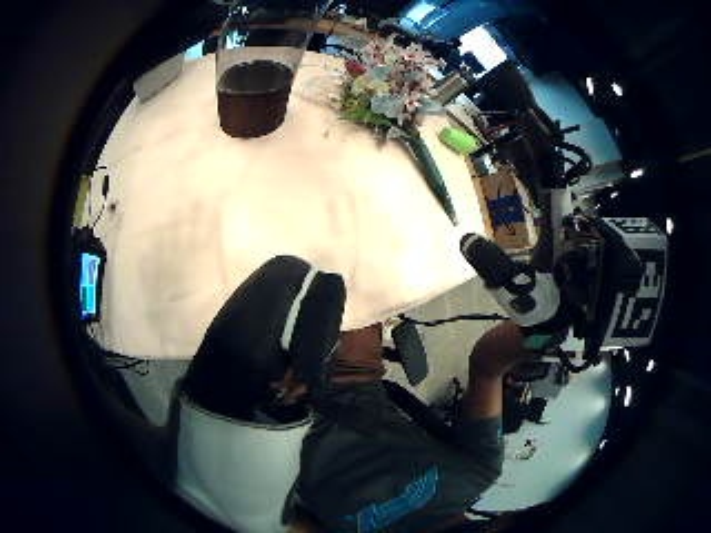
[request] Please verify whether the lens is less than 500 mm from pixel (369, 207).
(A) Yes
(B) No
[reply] (A)
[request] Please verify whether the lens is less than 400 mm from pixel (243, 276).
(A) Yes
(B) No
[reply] (A)
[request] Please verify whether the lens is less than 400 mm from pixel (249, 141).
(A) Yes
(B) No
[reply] (A)
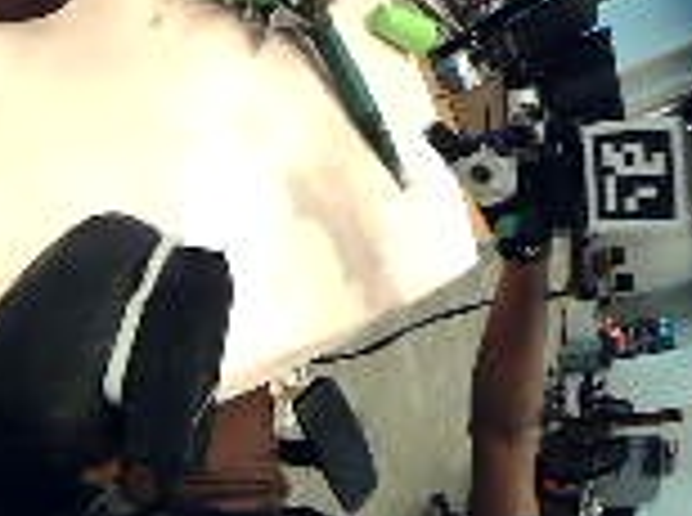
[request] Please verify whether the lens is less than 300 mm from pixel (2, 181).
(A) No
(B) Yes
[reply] (B)
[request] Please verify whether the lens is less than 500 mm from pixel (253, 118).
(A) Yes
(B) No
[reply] (A)
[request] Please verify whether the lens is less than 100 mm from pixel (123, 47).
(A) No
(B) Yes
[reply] (A)
